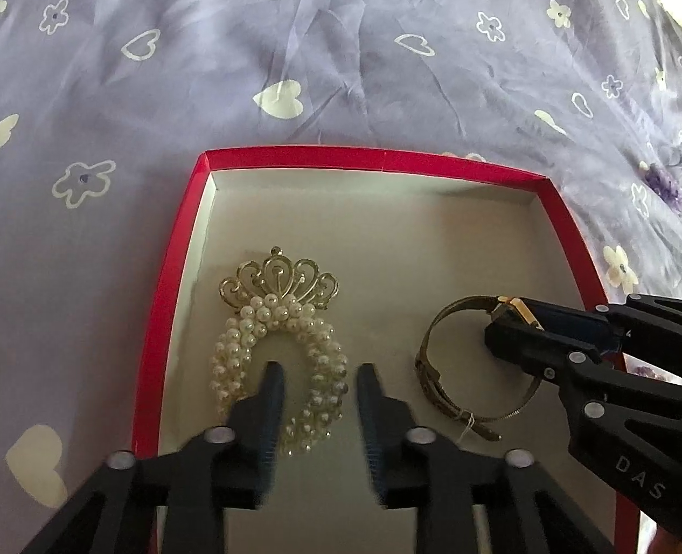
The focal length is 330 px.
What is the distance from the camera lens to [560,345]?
105 mm

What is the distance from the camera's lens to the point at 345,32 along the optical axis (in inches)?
9.33

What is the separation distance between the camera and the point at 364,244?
0.162 meters

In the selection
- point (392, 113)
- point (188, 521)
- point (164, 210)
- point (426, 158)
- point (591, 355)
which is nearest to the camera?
point (188, 521)

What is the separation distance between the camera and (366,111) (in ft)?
0.703

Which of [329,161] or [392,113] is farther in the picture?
[392,113]

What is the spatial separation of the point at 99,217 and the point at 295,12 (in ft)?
0.812

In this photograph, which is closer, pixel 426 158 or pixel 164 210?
pixel 164 210

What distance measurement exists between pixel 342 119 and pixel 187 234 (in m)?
0.134

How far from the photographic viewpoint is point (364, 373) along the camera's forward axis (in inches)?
4.38

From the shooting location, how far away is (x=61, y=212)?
133 millimetres

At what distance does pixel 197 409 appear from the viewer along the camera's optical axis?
0.359ft

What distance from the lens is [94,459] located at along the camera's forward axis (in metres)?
0.088

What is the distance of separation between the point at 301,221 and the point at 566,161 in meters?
0.232

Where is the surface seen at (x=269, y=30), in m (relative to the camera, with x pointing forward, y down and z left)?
(0.223, -0.211, 0.057)

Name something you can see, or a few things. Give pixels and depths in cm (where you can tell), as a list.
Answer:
- gold crown (278, 282): 14.3 cm
- mesh band (464, 382)
- red-rimmed box (184, 236): 13.5 cm

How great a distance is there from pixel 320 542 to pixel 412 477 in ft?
0.200

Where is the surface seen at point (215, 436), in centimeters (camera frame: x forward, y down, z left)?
(7.4, 4.1, 3.2)
